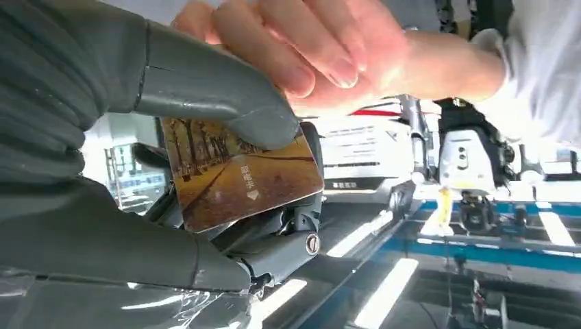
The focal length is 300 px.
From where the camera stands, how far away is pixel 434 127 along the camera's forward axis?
1.910 m

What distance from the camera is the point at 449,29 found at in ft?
6.053

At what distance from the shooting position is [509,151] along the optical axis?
1.630 metres

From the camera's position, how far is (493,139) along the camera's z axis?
1648 mm

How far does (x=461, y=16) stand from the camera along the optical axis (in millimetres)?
1807

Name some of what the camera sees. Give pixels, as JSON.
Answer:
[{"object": "card", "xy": [240, 175]}]
